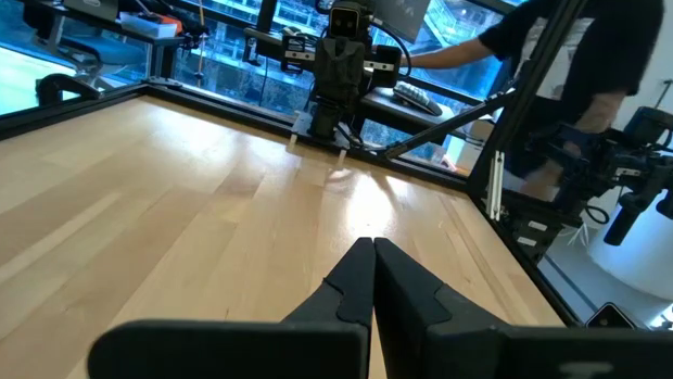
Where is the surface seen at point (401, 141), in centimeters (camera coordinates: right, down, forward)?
(14.0, -10.3, 76.1)

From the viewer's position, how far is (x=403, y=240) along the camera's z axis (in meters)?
0.502

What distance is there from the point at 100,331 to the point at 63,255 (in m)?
0.092

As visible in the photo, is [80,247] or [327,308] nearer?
[327,308]

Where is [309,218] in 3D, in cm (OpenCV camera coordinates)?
(-3.6, 4.0, 47.8)

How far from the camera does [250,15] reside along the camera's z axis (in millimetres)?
3182

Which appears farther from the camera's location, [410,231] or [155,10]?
[155,10]

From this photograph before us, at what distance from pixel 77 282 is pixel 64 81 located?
1.404 feet

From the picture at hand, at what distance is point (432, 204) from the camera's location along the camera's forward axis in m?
0.668

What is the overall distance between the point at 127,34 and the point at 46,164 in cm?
170.9

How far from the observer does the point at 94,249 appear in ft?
1.019

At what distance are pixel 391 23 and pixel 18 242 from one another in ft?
3.707

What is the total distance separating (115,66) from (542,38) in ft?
9.879

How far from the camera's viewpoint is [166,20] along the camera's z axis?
6.373ft

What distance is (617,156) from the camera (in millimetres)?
713

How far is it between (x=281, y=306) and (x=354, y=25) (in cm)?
45.2

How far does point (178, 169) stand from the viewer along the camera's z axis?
48.3 cm

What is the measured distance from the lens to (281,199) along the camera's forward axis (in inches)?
19.75

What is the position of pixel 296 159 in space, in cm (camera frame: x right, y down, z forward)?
(-7.4, -5.7, 66.0)

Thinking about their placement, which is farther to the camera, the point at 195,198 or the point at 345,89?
the point at 345,89

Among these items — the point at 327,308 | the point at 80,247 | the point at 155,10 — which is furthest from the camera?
the point at 155,10

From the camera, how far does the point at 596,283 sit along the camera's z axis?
8.944 feet

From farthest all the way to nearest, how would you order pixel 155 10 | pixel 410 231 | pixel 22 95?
pixel 22 95
pixel 155 10
pixel 410 231
